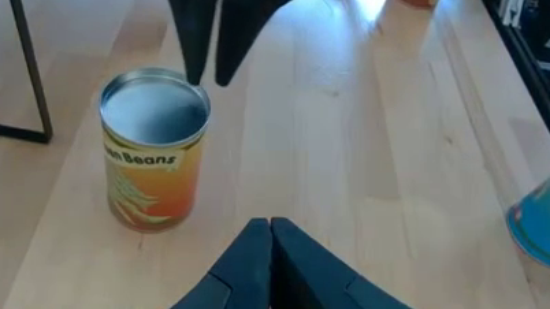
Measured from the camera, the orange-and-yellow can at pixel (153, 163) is 26 centimetres away.
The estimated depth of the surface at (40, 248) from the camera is 29 centimetres.
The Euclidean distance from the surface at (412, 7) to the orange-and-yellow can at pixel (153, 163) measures 49 centimetres.
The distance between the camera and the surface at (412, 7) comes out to 62 centimetres.
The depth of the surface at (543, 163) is 47 centimetres.
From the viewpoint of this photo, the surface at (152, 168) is 26 centimetres away.
